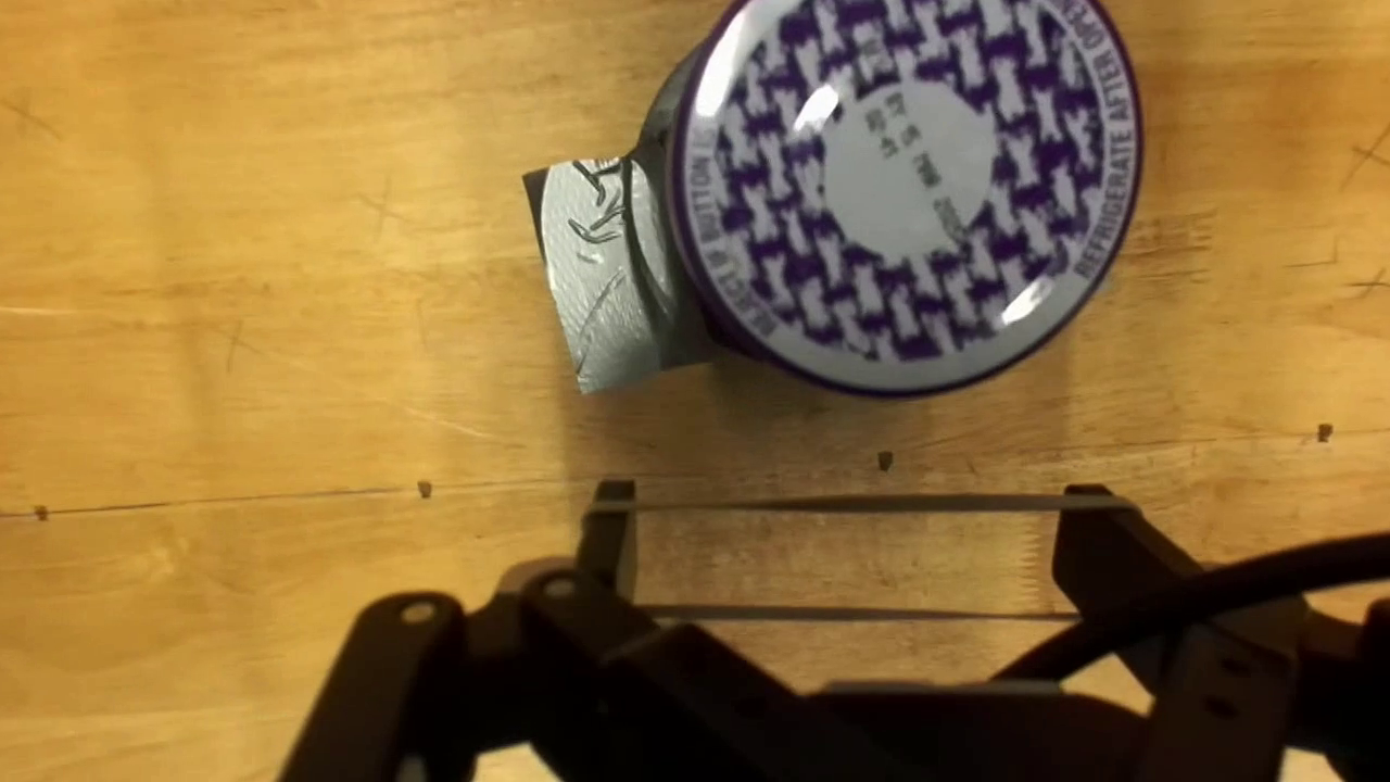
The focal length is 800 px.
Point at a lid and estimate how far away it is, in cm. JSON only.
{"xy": [905, 144], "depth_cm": 10.6}
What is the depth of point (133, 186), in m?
0.24
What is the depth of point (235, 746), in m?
0.29
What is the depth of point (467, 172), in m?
0.24
